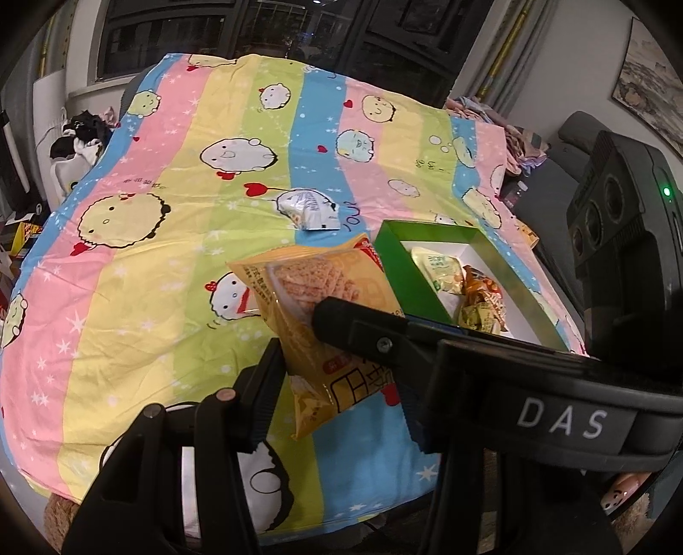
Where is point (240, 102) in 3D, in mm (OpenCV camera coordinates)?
(-236, -411, 475)

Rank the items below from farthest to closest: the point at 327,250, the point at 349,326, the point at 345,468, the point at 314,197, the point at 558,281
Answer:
the point at 558,281, the point at 314,197, the point at 345,468, the point at 327,250, the point at 349,326

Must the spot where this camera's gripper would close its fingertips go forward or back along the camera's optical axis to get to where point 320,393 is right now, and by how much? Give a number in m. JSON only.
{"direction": "back", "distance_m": 0.030}

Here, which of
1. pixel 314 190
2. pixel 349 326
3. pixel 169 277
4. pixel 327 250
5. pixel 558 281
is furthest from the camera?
pixel 558 281

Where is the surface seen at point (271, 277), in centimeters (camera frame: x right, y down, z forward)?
(-2.9, -0.1, 10.5)

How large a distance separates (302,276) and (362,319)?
3.5 cm

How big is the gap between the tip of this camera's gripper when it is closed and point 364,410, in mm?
121

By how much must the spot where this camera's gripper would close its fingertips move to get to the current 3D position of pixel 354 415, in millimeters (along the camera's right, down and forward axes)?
(12, 86, 79)

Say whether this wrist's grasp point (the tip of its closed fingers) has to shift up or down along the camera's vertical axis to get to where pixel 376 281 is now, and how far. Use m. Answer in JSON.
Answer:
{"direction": "up", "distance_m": 0.034}

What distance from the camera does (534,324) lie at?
0.303 metres

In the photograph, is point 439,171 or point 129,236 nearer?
point 129,236

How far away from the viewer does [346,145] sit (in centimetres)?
60.3

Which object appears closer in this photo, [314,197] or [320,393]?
[320,393]

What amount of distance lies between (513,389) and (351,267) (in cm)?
9.4

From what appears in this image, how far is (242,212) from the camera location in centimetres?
35.2

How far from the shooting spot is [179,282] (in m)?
0.247

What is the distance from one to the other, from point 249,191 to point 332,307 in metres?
0.363

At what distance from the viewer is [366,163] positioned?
0.612m

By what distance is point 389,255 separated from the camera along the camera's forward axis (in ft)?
1.017

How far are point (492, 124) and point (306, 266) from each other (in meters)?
0.976

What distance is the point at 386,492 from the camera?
168 millimetres

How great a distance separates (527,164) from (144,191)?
43.66 inches

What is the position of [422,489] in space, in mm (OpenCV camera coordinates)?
(76, 200, 181)

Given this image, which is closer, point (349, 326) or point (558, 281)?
point (349, 326)

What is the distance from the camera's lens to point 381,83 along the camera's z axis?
3.769 ft

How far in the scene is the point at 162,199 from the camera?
1.034ft

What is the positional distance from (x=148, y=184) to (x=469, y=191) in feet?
2.685
